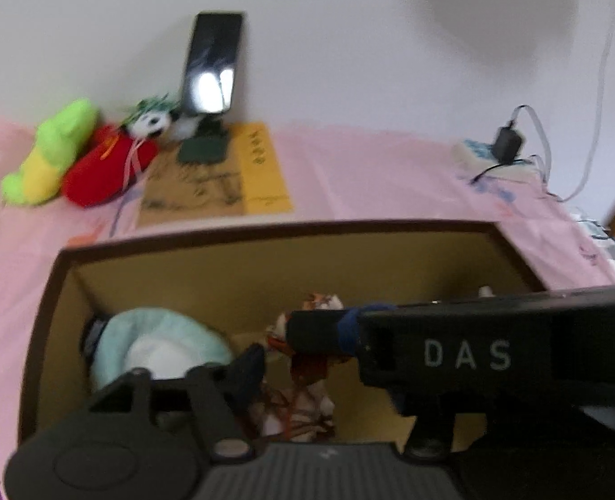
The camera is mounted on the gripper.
Operator: which is nearer, the spot at (102, 271) or the spot at (481, 277)
Robot: the spot at (102, 271)
Operator: Check whether the distance from the camera to the spot at (470, 210) is below 20 centimetres. Yes or no?
Robot: no
Operator: how far away is the spot at (77, 387) from the camera in this shot
Robot: 14.8 centimetres
Operator: How far is the spot at (227, 282) from where the picture was taken?
Robot: 21.0 centimetres
Operator: Is the spot at (162, 184) more in the foreground than the spot at (429, 437)? Yes or no?
Robot: no
Operator: I'd like to know the distance between the spot at (227, 282) and the spot at (162, 184).
Robot: 22.8 centimetres
